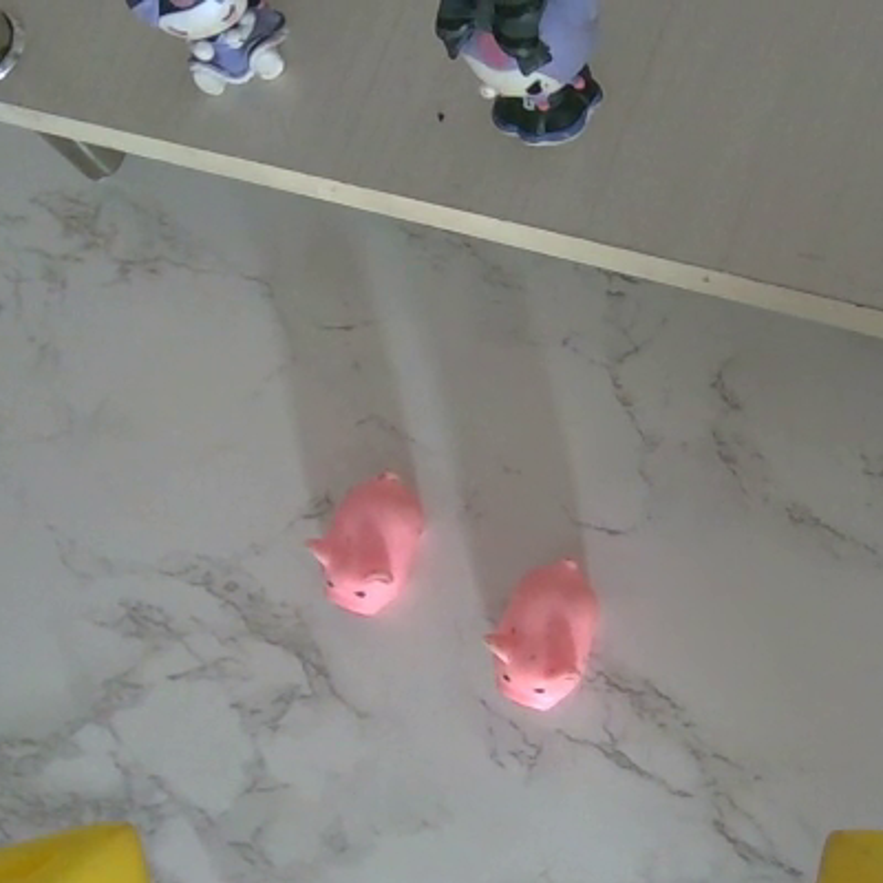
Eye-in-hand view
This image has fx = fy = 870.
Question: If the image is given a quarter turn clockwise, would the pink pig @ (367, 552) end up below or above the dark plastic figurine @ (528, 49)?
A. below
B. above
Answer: B. above

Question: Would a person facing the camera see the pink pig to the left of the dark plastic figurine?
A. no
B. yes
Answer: A. no

